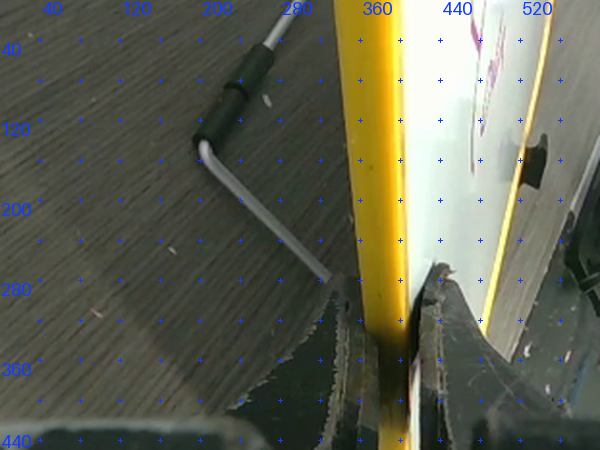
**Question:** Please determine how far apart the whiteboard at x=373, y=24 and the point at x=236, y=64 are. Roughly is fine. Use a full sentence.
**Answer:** The distance of the whiteboard at x=373, y=24 from the point at x=236, y=64 is about 22 centimetres.

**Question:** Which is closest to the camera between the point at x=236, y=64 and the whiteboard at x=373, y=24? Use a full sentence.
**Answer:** Between the whiteboard at x=373, y=24 and the point at x=236, y=64, the nearer to the camera turns out to be the whiteboard at x=373, y=24.

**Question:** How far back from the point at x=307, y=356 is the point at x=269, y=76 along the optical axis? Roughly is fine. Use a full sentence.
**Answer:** The depth offset of the point at x=269, y=76 relative to the point at x=307, y=356 is 21 centimetres.

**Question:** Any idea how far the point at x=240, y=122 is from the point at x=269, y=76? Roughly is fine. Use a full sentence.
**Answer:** From the point at x=240, y=122 to the point at x=269, y=76 it is 3 centimetres.

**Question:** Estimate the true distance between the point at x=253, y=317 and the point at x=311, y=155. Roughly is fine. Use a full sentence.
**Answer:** The straight-line distance between the point at x=253, y=317 and the point at x=311, y=155 is 8 centimetres.

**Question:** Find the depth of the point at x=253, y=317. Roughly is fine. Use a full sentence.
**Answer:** Seen from the camera, the point at x=253, y=317 lies at a depth of 27 centimetres.

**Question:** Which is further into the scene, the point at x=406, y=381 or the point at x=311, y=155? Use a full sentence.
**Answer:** Checking the point at x=406, y=381 against the point at x=311, y=155, the farther from the camera turns out to be the point at x=311, y=155.

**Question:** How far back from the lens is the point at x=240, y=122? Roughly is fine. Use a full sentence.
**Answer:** The camera depth at the point at x=240, y=122 is 29 centimetres.

